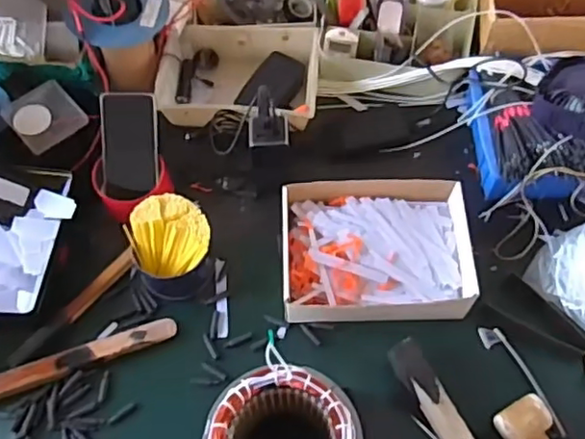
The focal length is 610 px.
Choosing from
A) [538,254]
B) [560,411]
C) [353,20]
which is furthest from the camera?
[353,20]

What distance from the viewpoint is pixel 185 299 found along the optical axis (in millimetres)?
840

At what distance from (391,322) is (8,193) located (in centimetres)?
55.4

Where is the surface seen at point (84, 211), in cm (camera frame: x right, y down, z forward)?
(-30.6, -1.2, 90.4)

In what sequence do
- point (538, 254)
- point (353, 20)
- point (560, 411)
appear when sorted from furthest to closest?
point (353, 20) → point (538, 254) → point (560, 411)

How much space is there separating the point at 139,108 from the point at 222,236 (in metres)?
0.216

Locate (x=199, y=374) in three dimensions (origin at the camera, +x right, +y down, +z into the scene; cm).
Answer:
(-12.0, 20.0, 79.2)

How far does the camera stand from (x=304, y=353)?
2.629 feet

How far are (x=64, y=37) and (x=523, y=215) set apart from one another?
0.777 metres

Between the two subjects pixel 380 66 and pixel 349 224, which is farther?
pixel 380 66

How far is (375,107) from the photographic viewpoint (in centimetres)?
97.1

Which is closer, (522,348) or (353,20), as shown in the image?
(522,348)

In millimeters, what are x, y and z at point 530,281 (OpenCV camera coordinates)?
(322, 84, 828)

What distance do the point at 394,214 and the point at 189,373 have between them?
34.7 cm

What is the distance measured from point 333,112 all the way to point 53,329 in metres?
0.524

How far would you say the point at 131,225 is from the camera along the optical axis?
2.607 ft

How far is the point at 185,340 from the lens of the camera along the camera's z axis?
2.674 feet

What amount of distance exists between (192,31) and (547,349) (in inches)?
28.83

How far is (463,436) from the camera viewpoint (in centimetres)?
71.5

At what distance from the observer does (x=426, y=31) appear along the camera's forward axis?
37.87 inches

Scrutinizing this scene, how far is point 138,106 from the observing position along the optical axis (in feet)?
2.854

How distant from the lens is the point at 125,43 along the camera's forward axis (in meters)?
0.933
